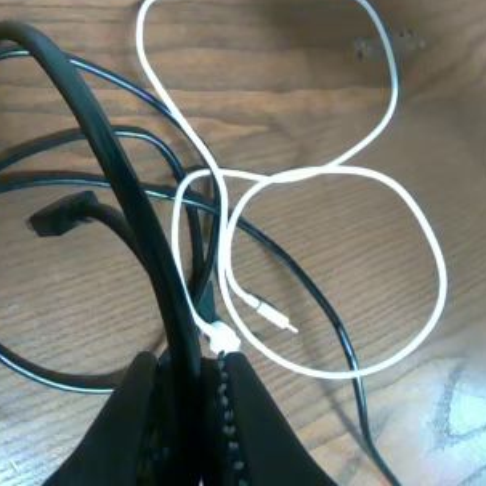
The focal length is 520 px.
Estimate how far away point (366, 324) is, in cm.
31.3
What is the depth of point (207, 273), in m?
0.259
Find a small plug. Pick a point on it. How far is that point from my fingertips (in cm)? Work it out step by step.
Where the fingertips would meet: pixel (186, 382), depth: about 9.5 cm
Small plug: pixel (56, 218), depth: about 22.9 cm
Forward = object depth - fingertip depth = 22.9 - 9.5 = 13.4 cm
Right of the fingertips: about -5.8 cm
Down from the fingertips: about -2.5 cm
Straight-line distance = sqrt(forward^2 + right^2 + down^2) = sqrt(13.4^2 + (-5.8)^2 + (-2.5)^2) = 14.8 cm
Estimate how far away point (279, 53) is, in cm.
31.9
